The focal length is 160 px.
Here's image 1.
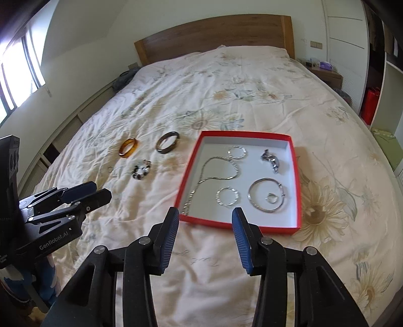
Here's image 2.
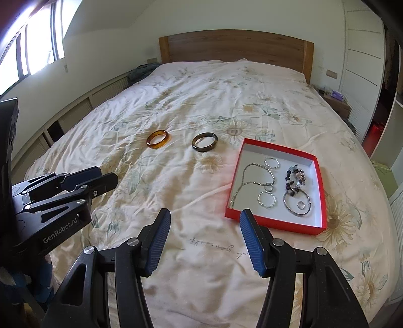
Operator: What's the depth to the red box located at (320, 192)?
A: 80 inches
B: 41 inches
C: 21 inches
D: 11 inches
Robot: D
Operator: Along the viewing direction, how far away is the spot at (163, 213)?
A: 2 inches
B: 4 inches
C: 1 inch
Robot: B
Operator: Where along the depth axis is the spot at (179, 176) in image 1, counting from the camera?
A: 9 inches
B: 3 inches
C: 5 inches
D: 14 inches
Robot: D
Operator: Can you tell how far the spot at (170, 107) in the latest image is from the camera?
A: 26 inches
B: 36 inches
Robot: A
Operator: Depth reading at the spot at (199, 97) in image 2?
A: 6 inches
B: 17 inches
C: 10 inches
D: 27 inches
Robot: D
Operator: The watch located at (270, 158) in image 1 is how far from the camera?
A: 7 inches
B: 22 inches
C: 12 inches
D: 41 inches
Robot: C
